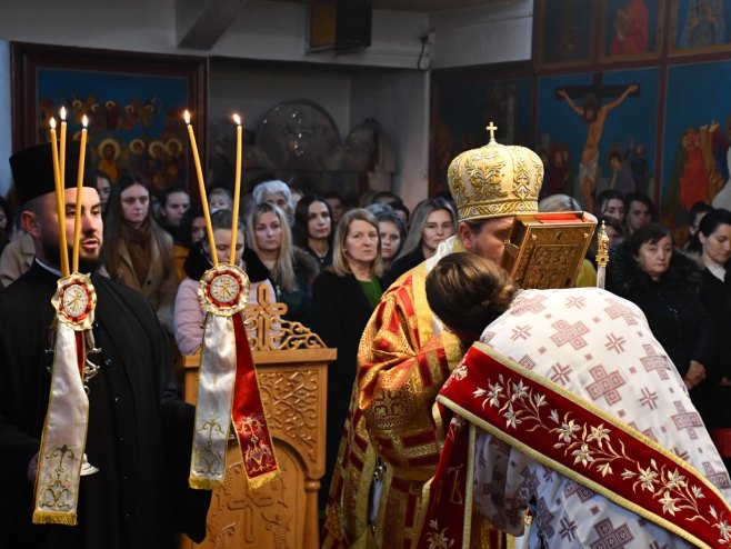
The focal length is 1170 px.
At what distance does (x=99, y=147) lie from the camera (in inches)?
455

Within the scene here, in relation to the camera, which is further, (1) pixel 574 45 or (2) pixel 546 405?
(1) pixel 574 45

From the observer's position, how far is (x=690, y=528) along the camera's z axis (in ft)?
7.83

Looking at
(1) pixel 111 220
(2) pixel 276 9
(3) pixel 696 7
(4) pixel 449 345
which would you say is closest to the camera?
(4) pixel 449 345

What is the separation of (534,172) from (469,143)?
895 cm

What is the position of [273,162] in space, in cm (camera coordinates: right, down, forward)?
(-108, -131, 1379)

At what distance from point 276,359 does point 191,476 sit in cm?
141

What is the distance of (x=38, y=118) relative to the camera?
11.0m

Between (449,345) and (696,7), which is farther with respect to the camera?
(696,7)

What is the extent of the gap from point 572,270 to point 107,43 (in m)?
8.73

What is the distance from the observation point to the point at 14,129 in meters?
10.9

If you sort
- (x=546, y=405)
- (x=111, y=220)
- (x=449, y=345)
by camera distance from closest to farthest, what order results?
(x=546, y=405) < (x=449, y=345) < (x=111, y=220)

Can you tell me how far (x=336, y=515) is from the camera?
12.5 ft

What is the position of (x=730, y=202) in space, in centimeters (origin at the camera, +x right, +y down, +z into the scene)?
(303, -60, 973)

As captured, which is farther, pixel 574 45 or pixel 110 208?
pixel 574 45

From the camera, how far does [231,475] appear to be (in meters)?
4.39

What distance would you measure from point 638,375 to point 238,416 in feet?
3.54

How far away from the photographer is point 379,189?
13750mm

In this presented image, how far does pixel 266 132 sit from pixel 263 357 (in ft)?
32.1

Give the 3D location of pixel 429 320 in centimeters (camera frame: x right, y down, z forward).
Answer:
(19, 14, 350)

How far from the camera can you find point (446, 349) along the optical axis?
312 cm

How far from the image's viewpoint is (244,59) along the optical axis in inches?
483

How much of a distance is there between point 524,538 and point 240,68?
11.6 m
